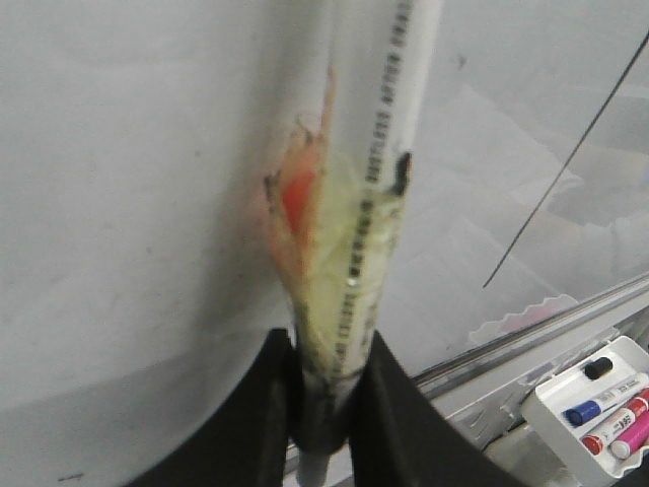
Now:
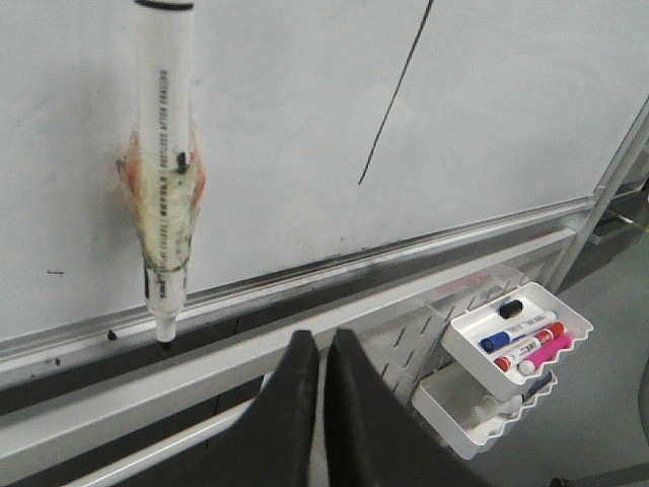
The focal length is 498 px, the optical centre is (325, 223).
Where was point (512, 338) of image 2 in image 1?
[603, 409]
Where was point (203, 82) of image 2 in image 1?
hidden
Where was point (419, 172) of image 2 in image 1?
[554, 261]
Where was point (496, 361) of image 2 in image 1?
[585, 441]
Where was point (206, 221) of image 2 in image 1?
hidden
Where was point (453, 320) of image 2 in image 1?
[538, 386]
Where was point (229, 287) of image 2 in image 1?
hidden
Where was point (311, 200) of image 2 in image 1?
[425, 316]
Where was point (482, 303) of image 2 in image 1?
[569, 366]
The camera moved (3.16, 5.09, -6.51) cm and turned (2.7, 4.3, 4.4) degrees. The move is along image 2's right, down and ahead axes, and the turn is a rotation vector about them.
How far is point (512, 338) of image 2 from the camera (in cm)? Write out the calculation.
Same point in image 1: (603, 409)
Lens distortion: small
With the camera's turn undone = (603, 409) rotated by (-2.7, -4.3, -4.4) degrees = (574, 408)
Parallax in y = 408 - 338 = 70 px
Pixels from centre = 408 - 223 = 185 px
Depth = (focal length · move down - pixels from centre · move ahead) / parallax = (498 · 5.09 - 185 · (-6.51)) / 70 = (2534.82 - (-1204.35)) / 70 = 3739.17 / 70 = 53.4 cm
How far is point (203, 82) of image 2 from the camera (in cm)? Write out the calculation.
Same point in image 1: hidden, so can't triangulate
Estimated depth ≈ 17.3 cm
